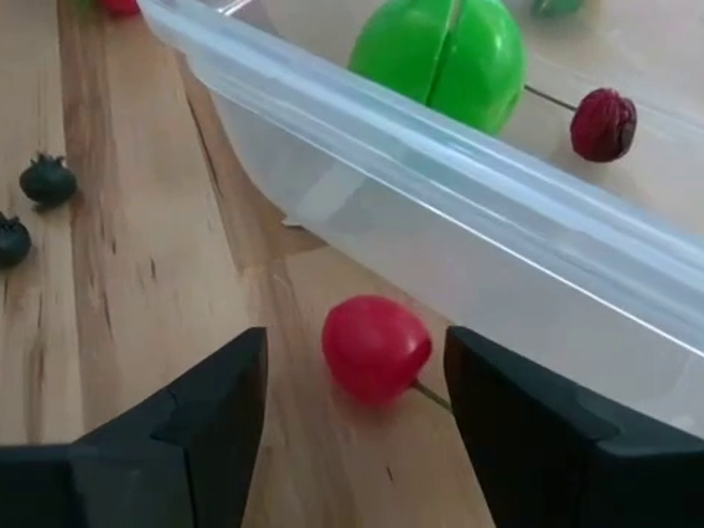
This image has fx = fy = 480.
If you stood behind the lens, would the red cherry located at x=374, y=335 be on your right compared to the small red fruit located at x=603, y=126?

No.

Which direction, right or left, would you tug the small red fruit located at x=603, y=126 to get it farther from the middle of the image?

Right.

In standard image coordinates, where y grows downward, which of the red cherry located at x=374, y=335 or the small red fruit located at x=603, y=126 has the larger y value?

The red cherry.

